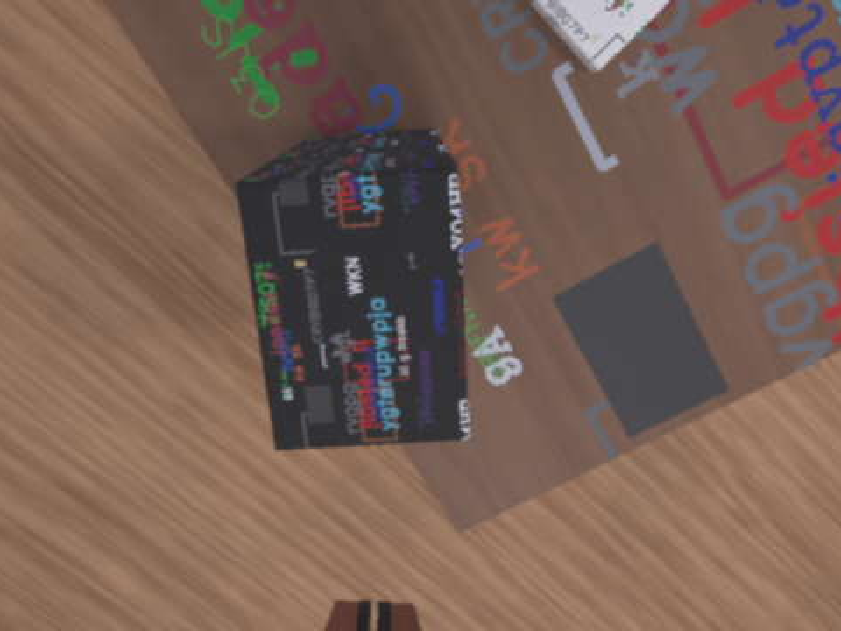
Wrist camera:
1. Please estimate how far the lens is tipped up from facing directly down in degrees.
19°
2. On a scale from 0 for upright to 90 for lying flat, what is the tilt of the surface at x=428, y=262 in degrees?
90°
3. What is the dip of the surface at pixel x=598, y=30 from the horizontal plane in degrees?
0°
